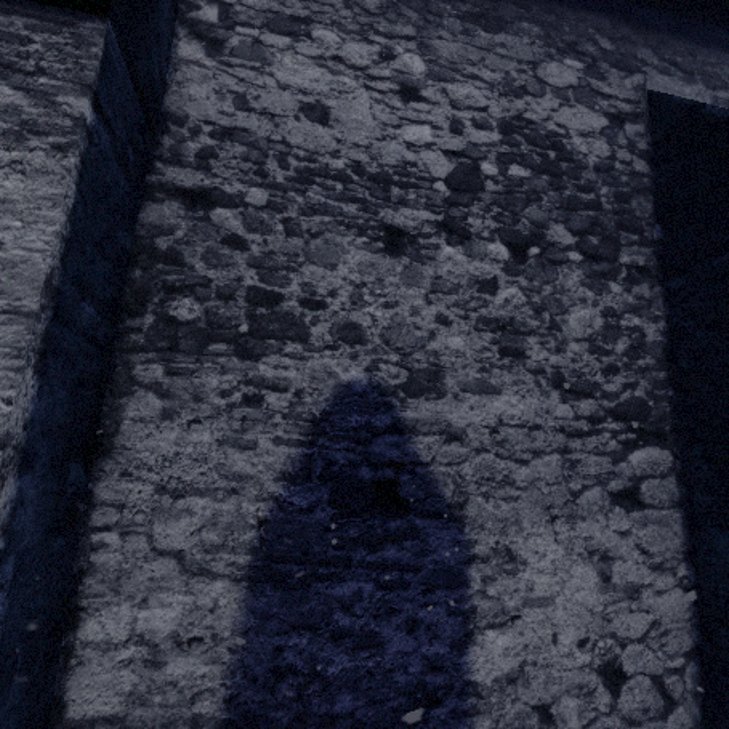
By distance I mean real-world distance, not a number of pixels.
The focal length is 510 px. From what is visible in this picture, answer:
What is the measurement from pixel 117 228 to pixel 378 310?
1496 mm

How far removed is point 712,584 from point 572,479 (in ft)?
3.62

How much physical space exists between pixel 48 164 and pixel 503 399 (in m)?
2.67

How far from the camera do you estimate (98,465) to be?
2800 millimetres

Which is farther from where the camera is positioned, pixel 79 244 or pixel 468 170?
pixel 468 170

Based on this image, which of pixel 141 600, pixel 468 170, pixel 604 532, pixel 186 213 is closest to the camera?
pixel 141 600

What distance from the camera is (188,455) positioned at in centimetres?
289

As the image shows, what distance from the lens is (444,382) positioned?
3.24m

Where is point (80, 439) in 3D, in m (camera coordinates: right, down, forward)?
(-1.32, 0.34, 2.56)

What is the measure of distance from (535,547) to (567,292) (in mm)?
1716

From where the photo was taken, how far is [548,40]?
3.84 metres

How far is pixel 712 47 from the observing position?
4.21 metres

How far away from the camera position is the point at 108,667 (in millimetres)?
2685

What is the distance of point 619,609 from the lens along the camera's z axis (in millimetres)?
3234

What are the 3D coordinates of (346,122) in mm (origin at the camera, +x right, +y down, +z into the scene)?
(-112, -1647, 3378)

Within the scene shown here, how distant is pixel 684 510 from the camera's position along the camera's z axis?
135 inches

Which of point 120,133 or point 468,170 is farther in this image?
point 468,170

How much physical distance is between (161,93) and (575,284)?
297 centimetres

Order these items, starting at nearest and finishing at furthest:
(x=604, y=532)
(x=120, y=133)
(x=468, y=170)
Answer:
(x=120, y=133), (x=604, y=532), (x=468, y=170)

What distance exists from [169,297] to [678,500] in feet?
11.6

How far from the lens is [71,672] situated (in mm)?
2654

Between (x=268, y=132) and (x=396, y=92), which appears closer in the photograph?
(x=268, y=132)

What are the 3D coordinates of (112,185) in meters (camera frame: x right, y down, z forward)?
(-1.20, -0.88, 2.52)
